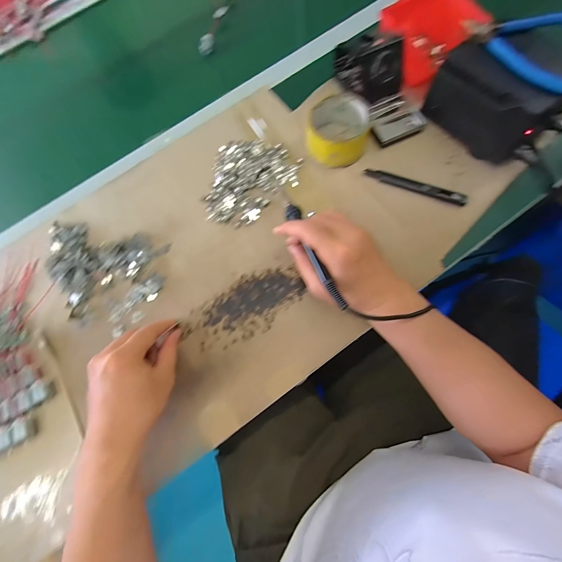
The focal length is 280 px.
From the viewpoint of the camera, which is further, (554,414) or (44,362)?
(44,362)

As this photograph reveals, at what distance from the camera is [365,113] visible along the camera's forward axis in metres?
0.379

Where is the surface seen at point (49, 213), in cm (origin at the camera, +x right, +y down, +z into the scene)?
(-35.7, -10.4, 43.0)

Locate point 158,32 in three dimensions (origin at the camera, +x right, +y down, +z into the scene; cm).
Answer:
(-40.6, -82.1, 92.4)

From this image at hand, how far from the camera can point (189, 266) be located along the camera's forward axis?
1.264ft

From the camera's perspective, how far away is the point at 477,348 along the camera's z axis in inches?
12.63

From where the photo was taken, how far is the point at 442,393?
324 mm

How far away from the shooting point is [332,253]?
0.928ft

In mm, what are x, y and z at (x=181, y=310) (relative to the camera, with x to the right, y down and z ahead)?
(-129, 39, 365)

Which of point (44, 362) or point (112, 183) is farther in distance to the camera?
point (112, 183)

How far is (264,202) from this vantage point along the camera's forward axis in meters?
0.396

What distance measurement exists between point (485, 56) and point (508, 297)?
0.423 meters

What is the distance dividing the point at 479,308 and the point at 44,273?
0.780 m

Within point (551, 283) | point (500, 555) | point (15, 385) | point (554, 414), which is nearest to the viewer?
point (500, 555)

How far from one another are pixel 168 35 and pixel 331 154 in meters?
0.954

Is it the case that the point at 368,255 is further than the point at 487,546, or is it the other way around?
the point at 368,255

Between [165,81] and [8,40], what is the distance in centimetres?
56.0

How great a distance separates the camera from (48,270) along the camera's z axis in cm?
39.5

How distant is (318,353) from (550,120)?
0.420 metres

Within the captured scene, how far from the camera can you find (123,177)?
43.1cm

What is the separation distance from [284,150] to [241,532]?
56.3 cm

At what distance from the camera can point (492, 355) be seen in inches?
12.76

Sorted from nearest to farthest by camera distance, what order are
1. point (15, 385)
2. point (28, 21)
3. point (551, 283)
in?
point (15, 385)
point (28, 21)
point (551, 283)
